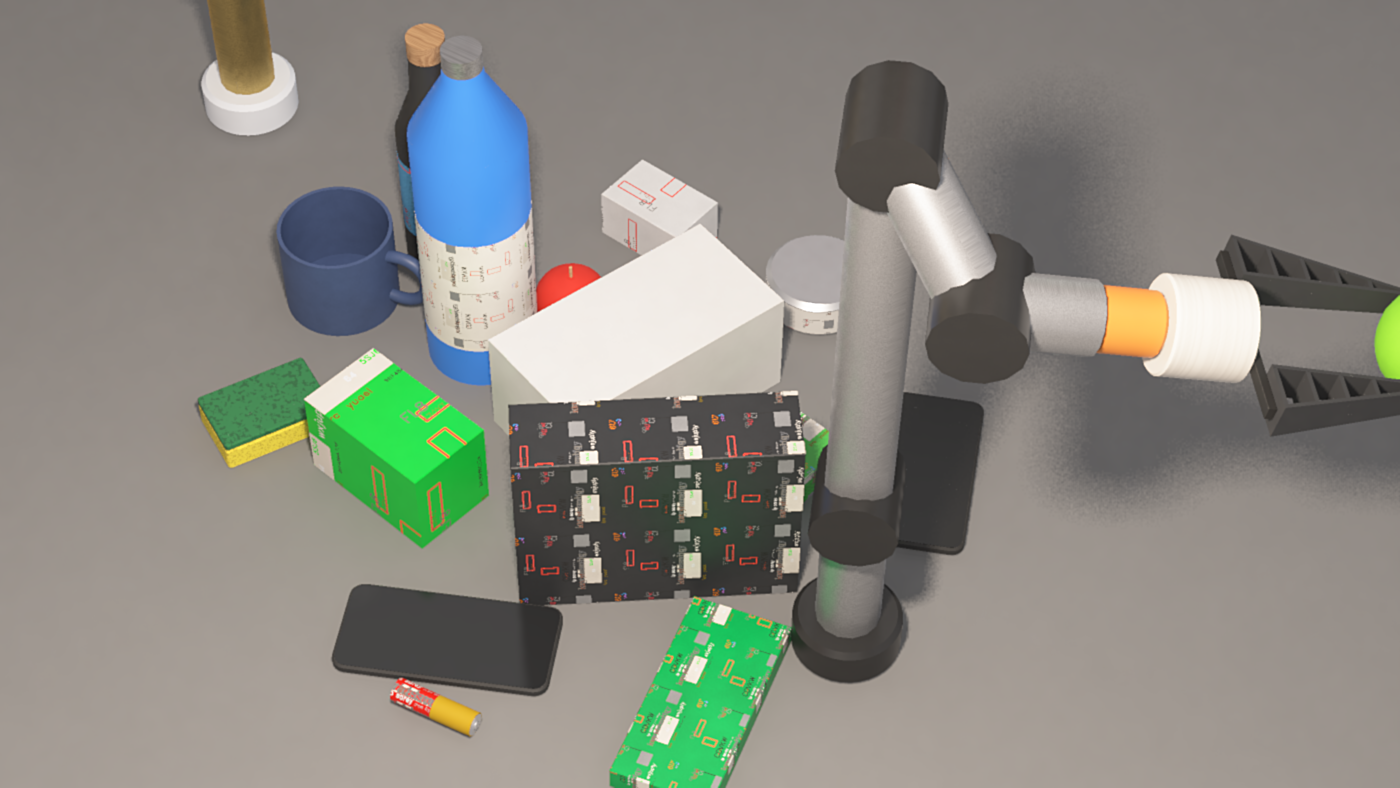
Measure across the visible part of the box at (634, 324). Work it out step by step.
Actual span ≈ 22.6 cm
Edges: (489, 349), (782, 299)
Apparent span = sqrt((782 - 489)^2 + (349 - 299)^2) = 297 px
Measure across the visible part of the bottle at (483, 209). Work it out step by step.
Actual span ≈ 8.6 cm
Edges: (415, 213), (531, 207)
Apparent span = sqrt((531 - 415)^2 + (213 - 207)^2) = 116 px
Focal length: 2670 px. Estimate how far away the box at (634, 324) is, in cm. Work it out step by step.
Depth = focal length * actual span / apparent span = 2670 * 22.6 / 297 = 203.2 cm
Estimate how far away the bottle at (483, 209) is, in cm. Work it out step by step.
Depth = focal length * actual span / apparent span = 2670 * 8.6 / 116 = 197.9 cm
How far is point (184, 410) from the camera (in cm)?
207.9
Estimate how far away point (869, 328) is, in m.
1.65
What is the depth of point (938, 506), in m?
2.01
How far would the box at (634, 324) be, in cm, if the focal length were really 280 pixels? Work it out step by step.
Depth = focal length * actual span / apparent span = 280 * 22.6 / 297 = 21.3 cm
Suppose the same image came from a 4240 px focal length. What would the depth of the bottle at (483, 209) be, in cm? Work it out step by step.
Depth = focal length * actual span / apparent span = 4240 * 8.6 / 116 = 314.3 cm
